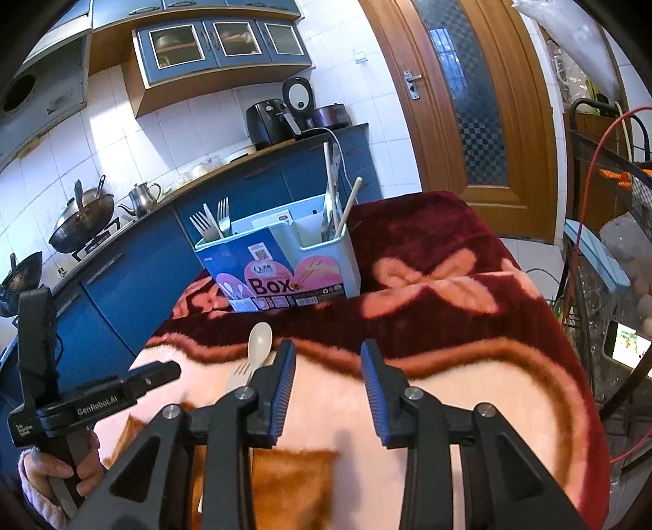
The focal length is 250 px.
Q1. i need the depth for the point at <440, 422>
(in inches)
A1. Roughly 2.5 in.

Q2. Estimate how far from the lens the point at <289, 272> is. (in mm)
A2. Around 273 mm.

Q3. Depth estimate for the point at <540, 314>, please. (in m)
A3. 0.168 m or so.

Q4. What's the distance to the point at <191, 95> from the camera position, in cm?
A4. I'd say 91.7 cm.

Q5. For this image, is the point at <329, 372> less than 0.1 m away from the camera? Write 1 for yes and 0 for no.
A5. 0

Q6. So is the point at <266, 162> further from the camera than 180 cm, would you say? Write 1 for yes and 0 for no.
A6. 0

